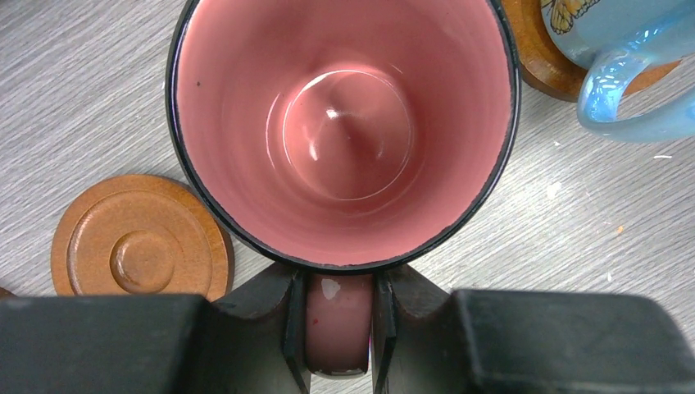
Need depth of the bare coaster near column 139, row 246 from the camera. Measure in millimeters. 214mm
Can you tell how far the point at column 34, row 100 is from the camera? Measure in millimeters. 217mm
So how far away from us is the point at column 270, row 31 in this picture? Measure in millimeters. 103mm
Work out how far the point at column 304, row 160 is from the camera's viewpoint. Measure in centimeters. 13.3cm
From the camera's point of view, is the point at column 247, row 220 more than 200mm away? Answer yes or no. no
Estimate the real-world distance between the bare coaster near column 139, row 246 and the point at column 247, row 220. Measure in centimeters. 15.7cm
